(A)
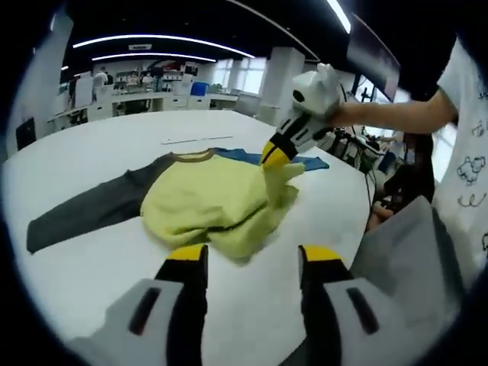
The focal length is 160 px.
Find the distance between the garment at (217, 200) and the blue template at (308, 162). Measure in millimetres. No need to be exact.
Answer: roughly 417 mm
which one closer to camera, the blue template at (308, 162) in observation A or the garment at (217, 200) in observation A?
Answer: the garment
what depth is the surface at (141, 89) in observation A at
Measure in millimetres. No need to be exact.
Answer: roughly 2689 mm
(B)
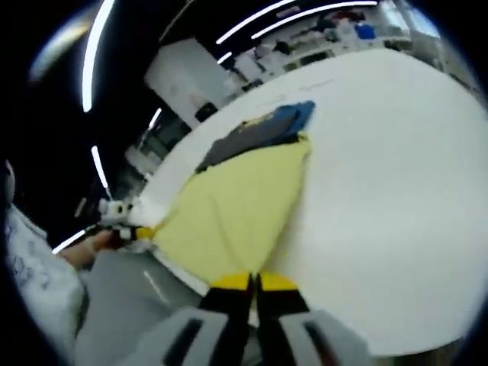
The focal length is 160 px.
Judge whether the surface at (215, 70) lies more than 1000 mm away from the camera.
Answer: yes
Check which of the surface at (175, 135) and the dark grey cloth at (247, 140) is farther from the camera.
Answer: the surface at (175, 135)
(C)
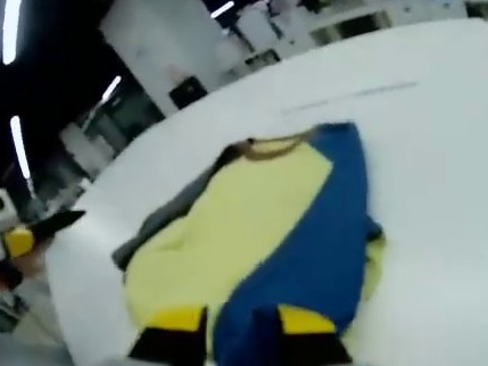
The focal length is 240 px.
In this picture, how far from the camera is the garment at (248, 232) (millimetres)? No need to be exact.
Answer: roughly 244 mm
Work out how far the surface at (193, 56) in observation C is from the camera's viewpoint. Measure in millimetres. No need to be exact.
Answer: roughly 2558 mm
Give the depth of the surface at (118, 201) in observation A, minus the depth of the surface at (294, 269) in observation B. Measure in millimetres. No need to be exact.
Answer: 85 mm
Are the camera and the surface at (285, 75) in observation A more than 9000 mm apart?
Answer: no
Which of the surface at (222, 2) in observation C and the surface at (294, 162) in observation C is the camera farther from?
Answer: the surface at (222, 2) in observation C
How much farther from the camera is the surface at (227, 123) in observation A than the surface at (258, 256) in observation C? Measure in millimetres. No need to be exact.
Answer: 649 mm
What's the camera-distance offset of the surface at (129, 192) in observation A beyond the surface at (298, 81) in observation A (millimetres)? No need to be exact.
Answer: roughly 45 mm
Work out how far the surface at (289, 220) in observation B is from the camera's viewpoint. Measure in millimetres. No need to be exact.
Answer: roughly 171 mm
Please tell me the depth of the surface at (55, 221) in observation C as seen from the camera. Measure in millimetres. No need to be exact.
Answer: roughly 262 mm
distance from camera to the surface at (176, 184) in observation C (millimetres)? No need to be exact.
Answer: roughly 483 mm
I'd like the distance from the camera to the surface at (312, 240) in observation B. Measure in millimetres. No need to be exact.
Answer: roughly 143 mm
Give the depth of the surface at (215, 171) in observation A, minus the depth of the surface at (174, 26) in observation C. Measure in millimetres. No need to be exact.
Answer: -1994 mm
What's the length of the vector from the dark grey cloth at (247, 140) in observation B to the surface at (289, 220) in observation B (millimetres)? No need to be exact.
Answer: roughly 269 mm
